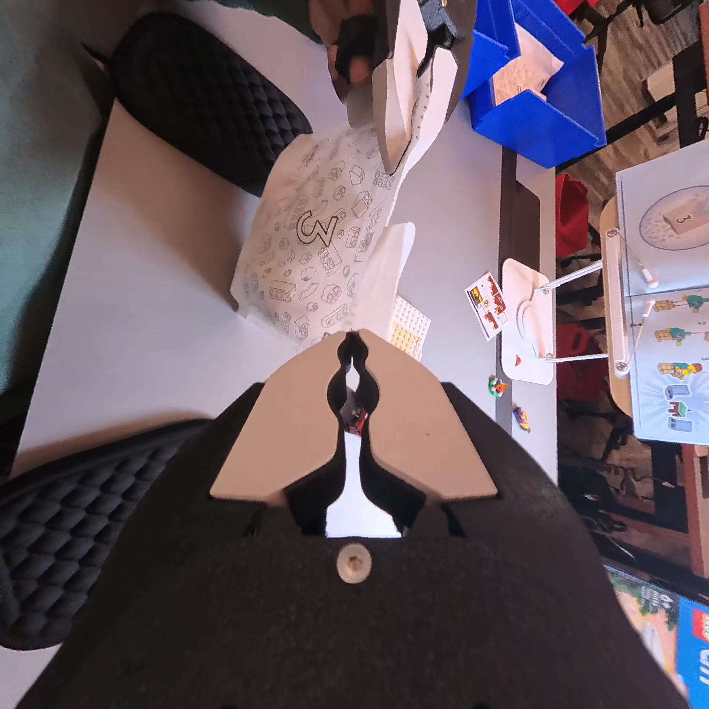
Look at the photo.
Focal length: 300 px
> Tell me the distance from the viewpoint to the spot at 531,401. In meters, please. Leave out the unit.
0.561
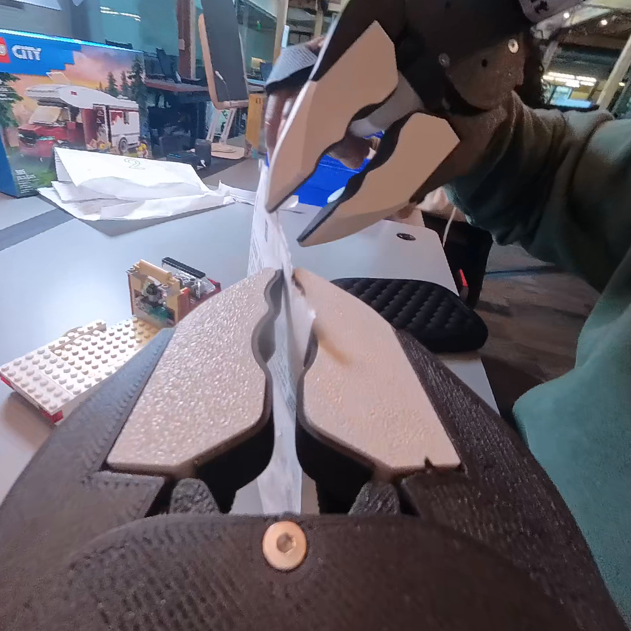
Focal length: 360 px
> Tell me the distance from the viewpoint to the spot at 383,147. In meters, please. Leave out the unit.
0.175
